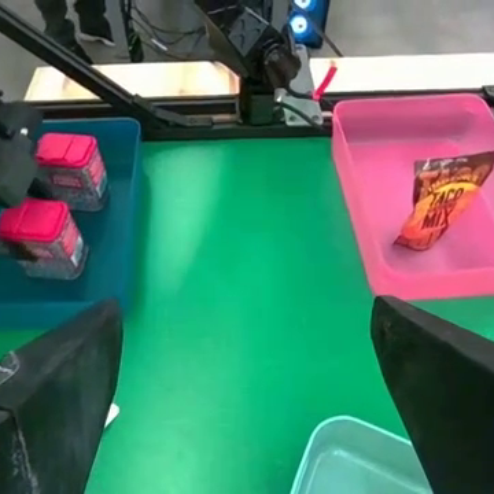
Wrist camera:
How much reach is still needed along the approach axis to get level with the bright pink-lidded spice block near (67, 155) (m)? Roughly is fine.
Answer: 0.40
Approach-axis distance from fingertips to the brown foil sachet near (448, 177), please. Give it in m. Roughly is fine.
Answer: 0.33
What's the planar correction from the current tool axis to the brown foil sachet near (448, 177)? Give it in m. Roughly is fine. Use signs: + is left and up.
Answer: [-0.21, -0.03]
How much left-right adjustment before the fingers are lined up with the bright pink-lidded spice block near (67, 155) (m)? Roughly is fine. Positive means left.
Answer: +0.17
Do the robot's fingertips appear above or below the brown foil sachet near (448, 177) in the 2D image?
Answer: below
